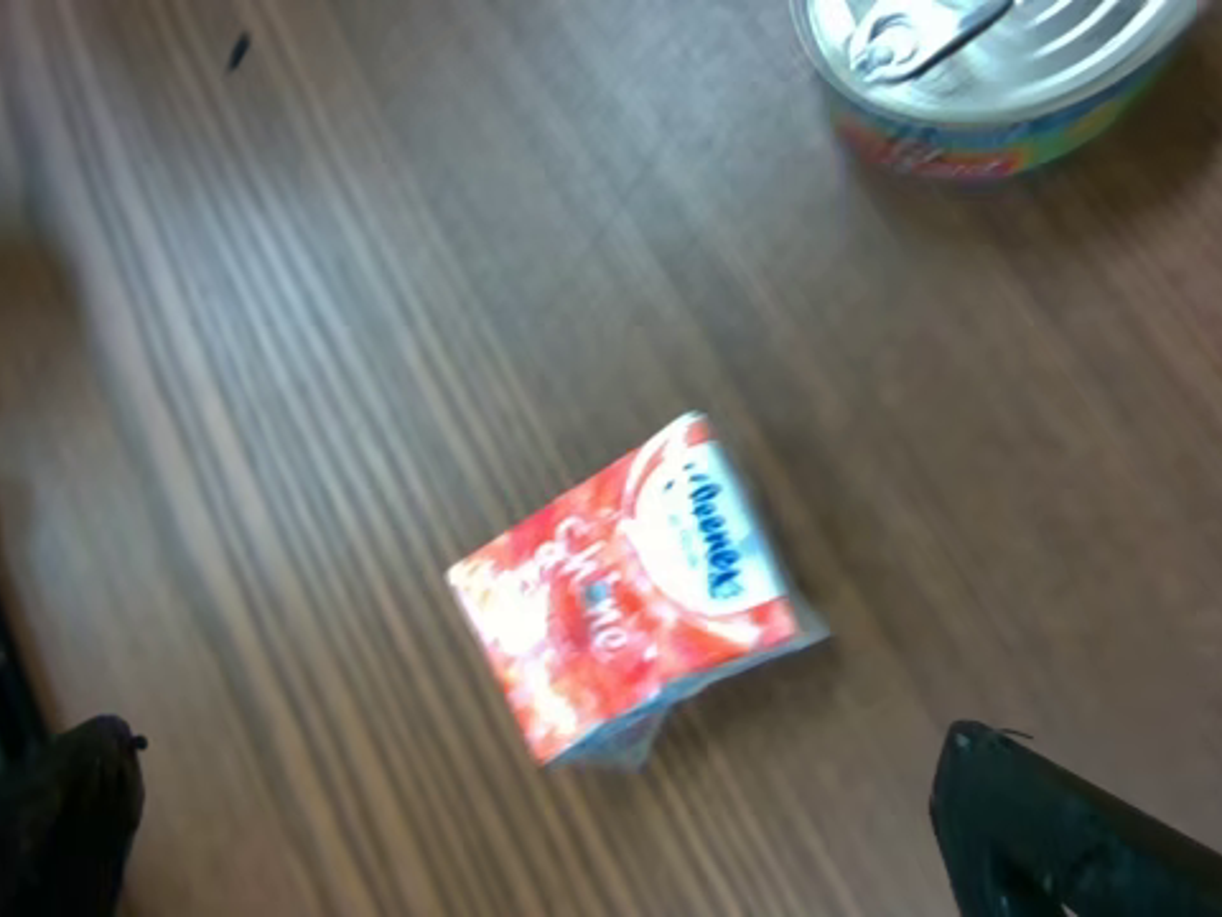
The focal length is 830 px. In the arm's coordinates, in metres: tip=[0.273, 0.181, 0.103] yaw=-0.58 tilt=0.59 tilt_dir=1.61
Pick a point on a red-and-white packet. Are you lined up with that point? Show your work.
Red-and-white packet: at (627, 599)
Spot straight below the gripper: (687, 638)
Offset right in the image: about -0.014 m
Offset up in the image: about 0.006 m
Image right, in the arm's axes = (cos(yaw), sin(yaw)) = (cos(-0.58), sin(-0.58)) = (0.836, -0.548)
Image up, in the arm's axes = (-sin(yaw), cos(yaw)) = (0.548, 0.836)
Move = offset right * image right + offset up * image up = -0.014 * (0.836, -0.548) + 0.006 * (0.548, 0.836) = (-0.008, 0.013) m
Target = tip + move = (0.273, 0.181) + (-0.008, 0.013) = (0.265, 0.194) m
Distance to move = sqrt((-0.008)^2 + 0.013^2) = 0.015 m
Lined up (within 0.02 m)? 0.015 < 0.02, so yes
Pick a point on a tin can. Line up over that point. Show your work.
Tin can: at (978, 85)
Spot straight below the gripper: (687, 638)
Offset right in the image: about 0.057 m
Offset up in the image: about 0.109 m
Image right, in the arm's axes = (cos(yaw), sin(yaw)) = (cos(-0.58), sin(-0.58)) = (0.836, -0.548)
Image up, in the arm's axes = (-sin(yaw), cos(yaw)) = (0.548, 0.836)
Move = offset right * image right + offset up * image up = 0.057 * (0.836, -0.548) + 0.109 * (0.548, 0.836) = (0.107, 0.060) m
Target = tip + move = (0.273, 0.181) + (0.107, 0.060) = (0.380, 0.241) m
Distance to move = sqrt(0.107^2 + 0.060^2) = 0.123 m
Lined up already (within 0.02 m)? 0.123 >= 0.02, so no
